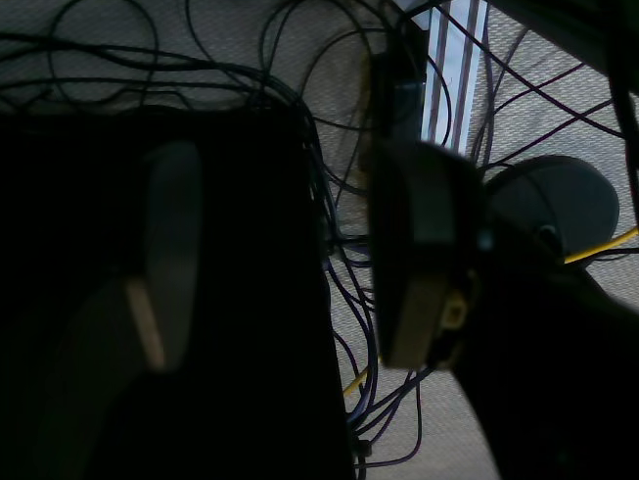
- closest to lens, the spot at pixel (459, 429) or the spot at pixel (544, 135): spot at pixel (544, 135)
- depth at the spot at pixel (431, 114) (meters): 0.608
- the spot at pixel (554, 96) depth (from camera) (meters): 0.655
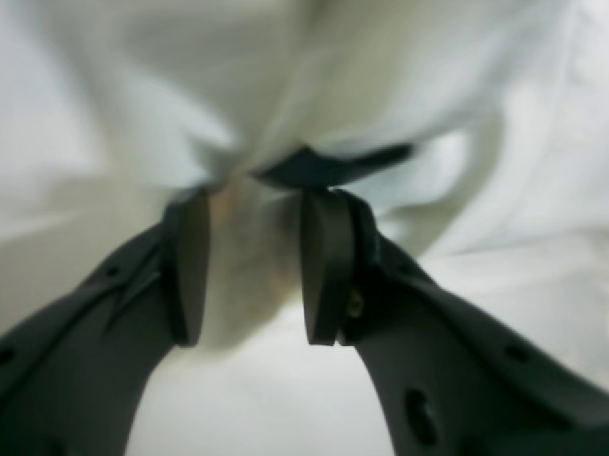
- closest to lens, the spot at pixel (31, 122) or the spot at pixel (386, 320): spot at pixel (386, 320)
- depth at the spot at pixel (90, 374) (meters): 0.064
- the spot at pixel (149, 268) depth (from camera) (meters): 0.085
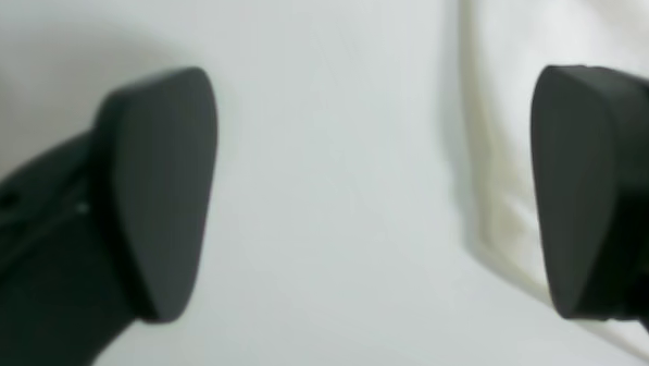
- depth at the spot at pixel (307, 35) (meters): 0.205
- the spot at pixel (155, 112) depth (from camera) (meters): 0.094
